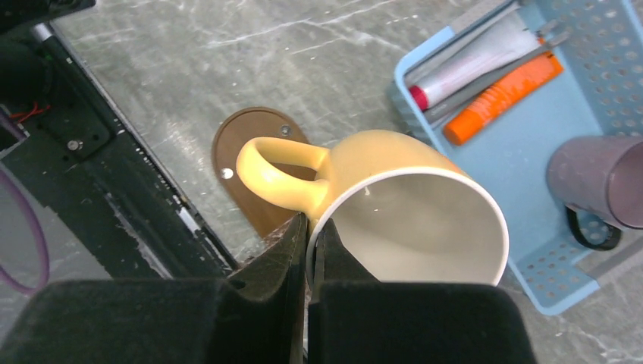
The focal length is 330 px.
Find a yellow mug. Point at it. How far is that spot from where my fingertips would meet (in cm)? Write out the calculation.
Where the fingertips would meet: at (314, 221), depth ≈ 14.9 cm
Yellow mug: at (421, 223), depth ≈ 18.1 cm
Forward = object depth - fingertip depth = 18.1 - 14.9 = 3.2 cm
Right of the fingertips ≈ 5.7 cm
Down from the fingertips ≈ 0.5 cm
Distance = √(forward² + right² + down²) = √(3.2² + 5.7² + 0.5²) = 6.6 cm
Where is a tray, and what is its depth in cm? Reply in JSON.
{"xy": [588, 104], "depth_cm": 38.0}
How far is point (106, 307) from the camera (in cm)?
3.2
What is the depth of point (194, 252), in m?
0.381
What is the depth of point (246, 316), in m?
0.043
